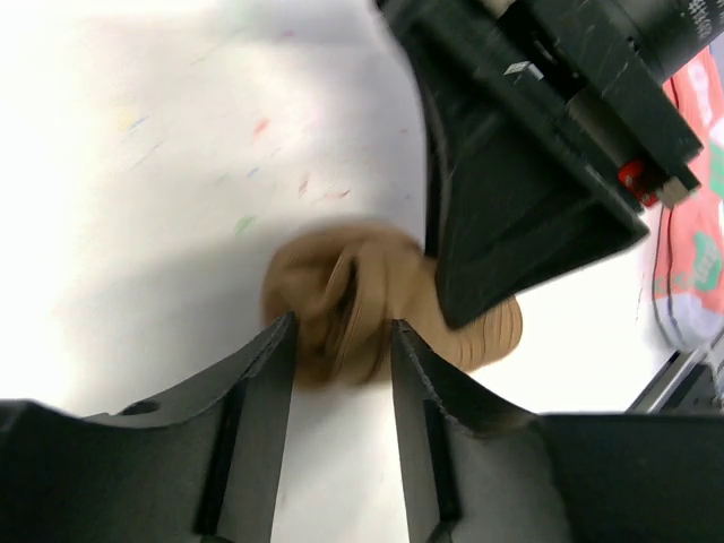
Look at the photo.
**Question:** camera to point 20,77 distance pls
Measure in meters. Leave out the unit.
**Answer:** 0.127

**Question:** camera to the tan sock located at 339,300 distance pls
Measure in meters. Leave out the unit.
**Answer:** 0.150

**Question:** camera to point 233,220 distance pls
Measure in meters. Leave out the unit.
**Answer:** 0.162

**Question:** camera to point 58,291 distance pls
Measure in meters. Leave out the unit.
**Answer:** 0.130

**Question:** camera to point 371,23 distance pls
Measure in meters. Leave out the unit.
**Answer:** 0.202

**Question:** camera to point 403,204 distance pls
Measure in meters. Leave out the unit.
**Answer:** 0.209

